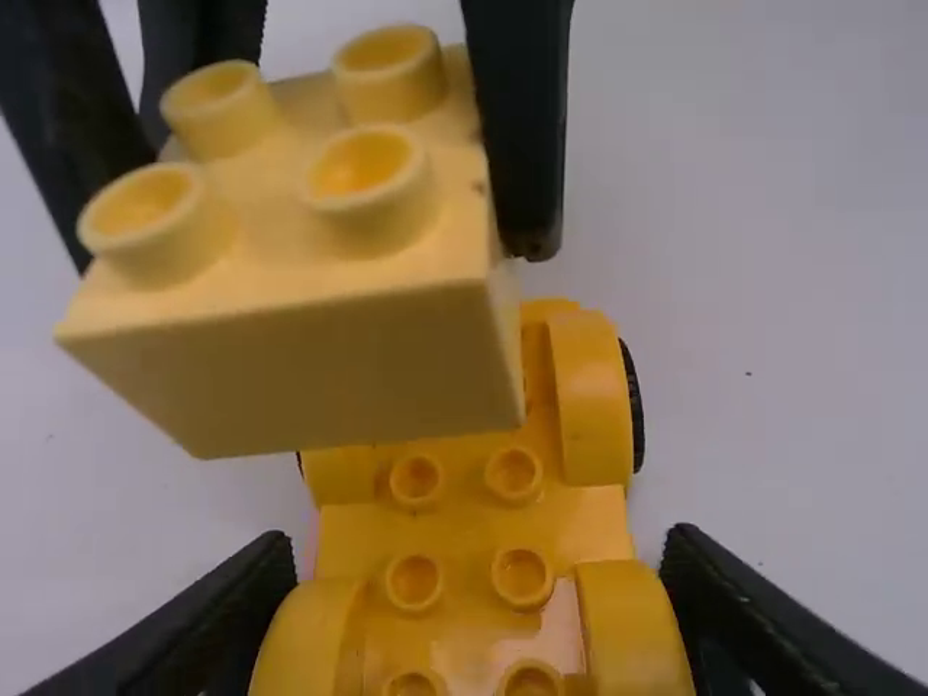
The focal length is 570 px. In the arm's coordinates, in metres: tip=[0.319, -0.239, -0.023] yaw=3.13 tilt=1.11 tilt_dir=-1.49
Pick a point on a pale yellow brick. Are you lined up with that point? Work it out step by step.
Pale yellow brick: pixel (297, 348)
Going straight down, the gripper lands at: (479, 558)
Error right in the picture ~ -0.002 m
Error up in the picture ~ -0.005 m (measured in the arm's xy plane; from this camera angle, the point appears above the landing spot)
Picture right, in the arm's axes = (cos(yaw), sin(yaw)) = (cos(3.13), sin(3.13)) = (-1.000, 0.012)
Picture up, in the arm's axes = (-sin(yaw), cos(yaw)) = (-0.012, -1.000)
Move = error right * picture right + error up * picture up = -0.002 * (-1.000, 0.012) + (-0.005) * (-0.012, -1.000) = (0.002, 0.005) m
Goal = tip + move = (0.319, -0.239) + (0.002, 0.005) = (0.321, -0.234) m
Distance to move = sqrt(0.002**2 + 0.005**2) = 0.005 m
Lined up (within 0.02 m)? 0.005 < 0.02, so yes
